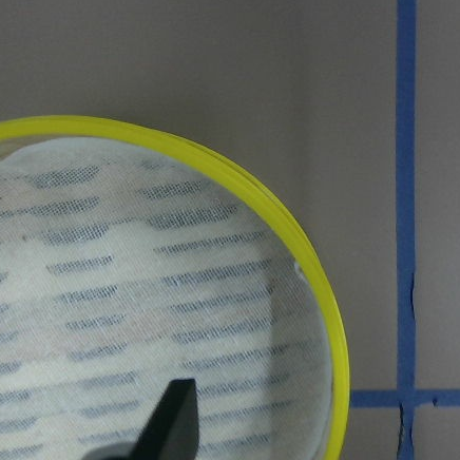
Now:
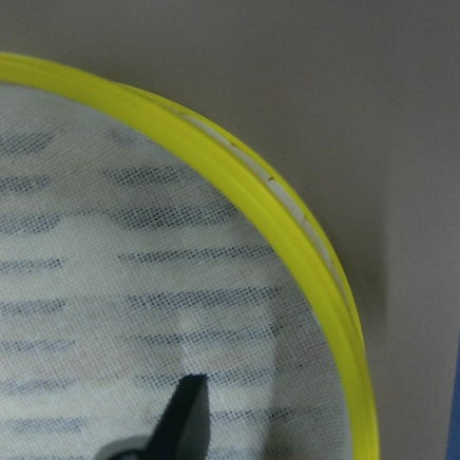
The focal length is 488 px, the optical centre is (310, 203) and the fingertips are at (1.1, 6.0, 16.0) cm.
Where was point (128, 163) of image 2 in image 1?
[156, 182]
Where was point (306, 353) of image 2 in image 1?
[293, 303]
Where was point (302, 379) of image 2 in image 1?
[291, 322]
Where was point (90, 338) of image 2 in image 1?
[137, 311]
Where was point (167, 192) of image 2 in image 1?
[185, 201]
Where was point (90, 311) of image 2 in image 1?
[135, 291]
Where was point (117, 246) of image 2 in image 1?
[153, 242]
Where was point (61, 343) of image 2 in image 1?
[116, 317]
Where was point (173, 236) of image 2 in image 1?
[192, 231]
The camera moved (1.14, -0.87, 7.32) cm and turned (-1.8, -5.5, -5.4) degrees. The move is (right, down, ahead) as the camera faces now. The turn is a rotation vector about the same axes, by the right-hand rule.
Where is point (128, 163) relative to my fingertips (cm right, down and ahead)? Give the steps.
In image 1: (156, 182)
Lens distortion: small
Without the rotation = (156, 182) rotated by (1.8, 5.5, 5.4) degrees = (209, 155)
Disparity in x = 209 − 128 = 81 px
Pixels from centre = 209 − 310 = -101 px
Depth = (focal length × move right − pixels from centre × move ahead) ÷ disparity = (488 × 1.14 − (-101) × 7.32) ÷ 81 = (556.32 − (-739.32)) ÷ 81 = 1295.64 ÷ 81 = 16.0 cm
Right of the camera = (x − centre x) × depth ÷ focal length = (128 − 310) × 16.0 ÷ 488 = -6.0 cm
Down from the camera = (y − centre y) × depth ÷ focal length = (163 − 203) × 16.0 ÷ 488 = -1.3 cm
Offset = (right, down, depth) − fingertips = (-6.0, -1.3, 16.0) − (1.1, 6.0, 16.0) = (-7.1, -7.3, 0.0) cm
Between the fingers? no
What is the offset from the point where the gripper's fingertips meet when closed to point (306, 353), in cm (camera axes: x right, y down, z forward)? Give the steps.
In image 1: (293, 303)
Lens distortion: small
Without the rotation = (293, 303) rotated by (1.8, 5.5, 5.4) degrees = (331, 287)
Disparity in y = 287 − 353 = -66 px
Pixels from centre = 287 − 203 = 84 px
Depth = (focal length × move down − pixels from centre × move ahead) ÷ disparity = (488 × (-0.87) − 84 × 7.32) ÷ (-66) = (-424.56 − 614.88) ÷ (-66) = -1039.44 ÷ (-66) = 15.7 cm
Right of the camera = (x − centre x) × depth ÷ focal length = (306 − 310) × 15.7 ÷ 488 = -0.1 cm
Down from the camera = (y − centre y) × depth ÷ focal length = (353 − 203) × 15.7 ÷ 488 = 4.8 cm
Offset = (right, down, depth) − fingertips = (-0.1, 4.8, 15.7) − (1.1, 6.0, 16.0) = (-1.2, -1.2, -0.3) cm
Between the fingers? maybe
